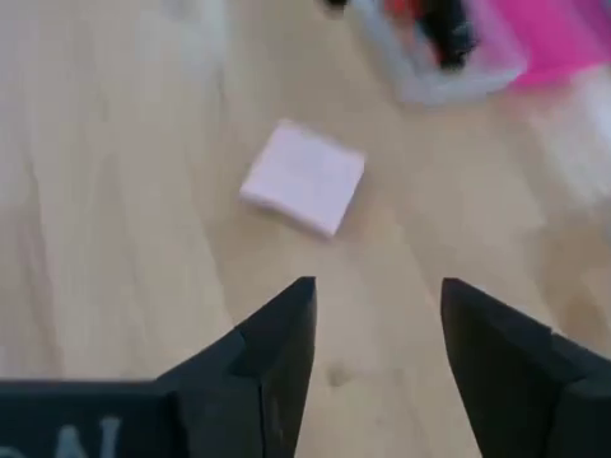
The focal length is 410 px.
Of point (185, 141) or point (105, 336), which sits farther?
point (185, 141)

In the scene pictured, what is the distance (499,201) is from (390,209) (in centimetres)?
11.3

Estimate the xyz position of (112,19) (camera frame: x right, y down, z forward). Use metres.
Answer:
(-0.173, -0.189, 0.388)

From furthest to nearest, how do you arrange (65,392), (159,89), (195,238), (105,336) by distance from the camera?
(159,89) → (195,238) → (105,336) → (65,392)

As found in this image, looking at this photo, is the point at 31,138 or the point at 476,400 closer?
the point at 476,400

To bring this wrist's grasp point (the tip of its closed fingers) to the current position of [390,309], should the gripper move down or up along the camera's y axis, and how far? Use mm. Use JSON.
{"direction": "down", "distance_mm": 42}

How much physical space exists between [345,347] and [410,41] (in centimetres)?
29.9

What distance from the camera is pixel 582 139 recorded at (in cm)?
43.4

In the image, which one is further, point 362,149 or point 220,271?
point 362,149

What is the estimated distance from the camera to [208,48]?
15.45 inches

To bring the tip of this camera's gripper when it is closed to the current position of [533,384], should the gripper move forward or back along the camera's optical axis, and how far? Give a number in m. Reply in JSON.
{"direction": "back", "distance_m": 0.045}

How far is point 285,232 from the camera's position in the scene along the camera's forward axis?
1.055 feet

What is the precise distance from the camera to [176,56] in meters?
0.38

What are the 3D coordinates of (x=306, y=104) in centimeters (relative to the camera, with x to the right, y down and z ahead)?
(0.1, -11.5, 38.3)

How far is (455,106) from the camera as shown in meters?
0.42

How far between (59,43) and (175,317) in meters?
0.26

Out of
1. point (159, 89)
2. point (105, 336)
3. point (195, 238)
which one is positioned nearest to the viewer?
point (105, 336)

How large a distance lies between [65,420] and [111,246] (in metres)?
0.28

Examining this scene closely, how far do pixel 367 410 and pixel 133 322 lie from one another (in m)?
0.16

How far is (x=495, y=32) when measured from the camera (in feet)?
1.52

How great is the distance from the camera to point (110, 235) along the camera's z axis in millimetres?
297

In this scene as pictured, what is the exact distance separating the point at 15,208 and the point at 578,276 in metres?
0.45

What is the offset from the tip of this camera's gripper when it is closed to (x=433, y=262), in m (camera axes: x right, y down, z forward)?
(0.085, 0.009, 0.224)

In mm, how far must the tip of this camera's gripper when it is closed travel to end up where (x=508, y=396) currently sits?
42

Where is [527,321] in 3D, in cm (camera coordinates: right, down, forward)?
(4.4, 1.8, 7.8)

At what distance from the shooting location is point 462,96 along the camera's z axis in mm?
402

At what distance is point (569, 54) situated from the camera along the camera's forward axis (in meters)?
0.45
